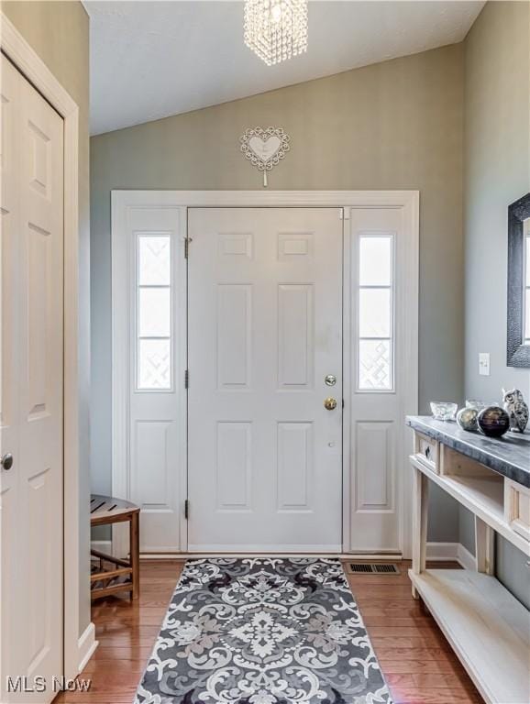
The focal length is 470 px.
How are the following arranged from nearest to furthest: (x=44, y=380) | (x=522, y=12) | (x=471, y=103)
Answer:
(x=44, y=380)
(x=522, y=12)
(x=471, y=103)

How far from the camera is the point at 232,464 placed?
9.46 feet

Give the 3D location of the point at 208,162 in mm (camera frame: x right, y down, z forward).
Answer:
(-338, -1136, 2842)

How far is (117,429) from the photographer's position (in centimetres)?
287

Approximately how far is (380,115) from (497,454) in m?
2.17

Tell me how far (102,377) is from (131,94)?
1.59m

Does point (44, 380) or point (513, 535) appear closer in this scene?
point (513, 535)

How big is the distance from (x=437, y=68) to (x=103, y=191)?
2.11m

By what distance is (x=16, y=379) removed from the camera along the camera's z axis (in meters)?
1.46

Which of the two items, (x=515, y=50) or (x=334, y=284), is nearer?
(x=515, y=50)

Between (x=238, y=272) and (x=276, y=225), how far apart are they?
37 cm

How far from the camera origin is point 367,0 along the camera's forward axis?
87.0 inches

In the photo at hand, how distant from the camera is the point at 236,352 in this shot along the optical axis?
2873mm

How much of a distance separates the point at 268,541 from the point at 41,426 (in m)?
1.74

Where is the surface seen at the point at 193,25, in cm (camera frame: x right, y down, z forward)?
(-32, -148, 215)

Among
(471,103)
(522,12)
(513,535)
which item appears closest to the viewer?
(513,535)

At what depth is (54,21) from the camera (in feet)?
5.44

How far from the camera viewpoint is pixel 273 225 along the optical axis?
9.38 feet

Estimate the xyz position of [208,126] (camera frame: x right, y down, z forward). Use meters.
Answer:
(-0.34, -1.35, 2.83)

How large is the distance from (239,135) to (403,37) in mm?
1023

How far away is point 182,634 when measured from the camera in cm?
205

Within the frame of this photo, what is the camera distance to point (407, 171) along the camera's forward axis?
9.25ft

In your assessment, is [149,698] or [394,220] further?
[394,220]
